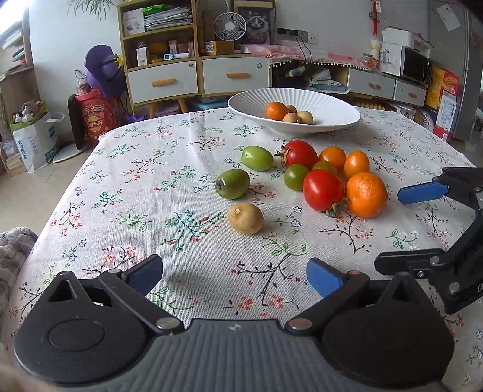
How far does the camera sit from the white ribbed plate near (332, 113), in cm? 32.4
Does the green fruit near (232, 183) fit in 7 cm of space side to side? Yes
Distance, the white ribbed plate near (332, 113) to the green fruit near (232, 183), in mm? 249
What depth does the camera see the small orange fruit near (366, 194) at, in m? 0.160
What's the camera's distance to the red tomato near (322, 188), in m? 0.173
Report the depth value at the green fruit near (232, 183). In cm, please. 19.4
